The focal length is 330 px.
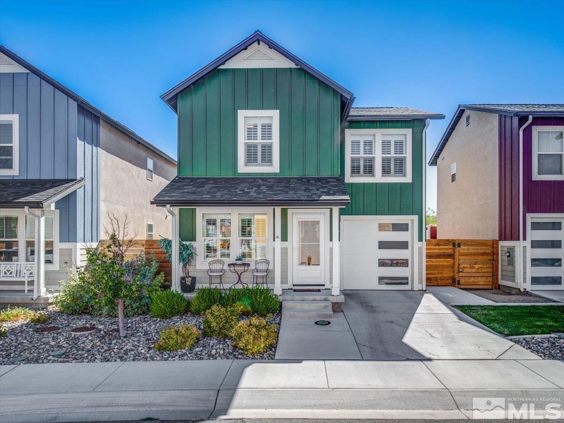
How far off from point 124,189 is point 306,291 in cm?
804

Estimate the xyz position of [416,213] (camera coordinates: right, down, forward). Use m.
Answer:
(4.33, 0.05, 10.73)

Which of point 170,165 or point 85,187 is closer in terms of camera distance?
point 85,187

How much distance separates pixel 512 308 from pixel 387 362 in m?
5.39

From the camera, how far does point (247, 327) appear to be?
640 centimetres

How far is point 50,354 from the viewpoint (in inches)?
236

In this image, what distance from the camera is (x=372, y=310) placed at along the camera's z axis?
8.52m

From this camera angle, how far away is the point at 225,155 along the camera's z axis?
9820 mm

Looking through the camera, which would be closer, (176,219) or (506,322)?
(506,322)

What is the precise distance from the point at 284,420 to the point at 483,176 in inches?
465

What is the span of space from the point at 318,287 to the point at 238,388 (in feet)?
16.1

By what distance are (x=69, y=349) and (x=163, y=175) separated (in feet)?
37.9

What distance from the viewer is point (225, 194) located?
877 cm

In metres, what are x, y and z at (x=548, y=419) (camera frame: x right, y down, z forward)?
(3.27, 2.55, 4.08)

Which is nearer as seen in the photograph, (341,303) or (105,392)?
(105,392)

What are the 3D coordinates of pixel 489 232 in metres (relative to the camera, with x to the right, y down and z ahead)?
(7.53, 0.78, 12.08)

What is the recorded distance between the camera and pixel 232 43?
9734mm

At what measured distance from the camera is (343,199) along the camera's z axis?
27.3 feet

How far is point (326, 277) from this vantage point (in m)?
9.45

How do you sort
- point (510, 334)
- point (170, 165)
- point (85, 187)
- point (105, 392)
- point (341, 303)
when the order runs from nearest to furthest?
point (105, 392) < point (510, 334) < point (341, 303) < point (85, 187) < point (170, 165)

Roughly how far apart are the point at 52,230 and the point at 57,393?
265 inches

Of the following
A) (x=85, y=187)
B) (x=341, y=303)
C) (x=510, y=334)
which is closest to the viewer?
(x=510, y=334)

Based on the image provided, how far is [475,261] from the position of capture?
1150 cm
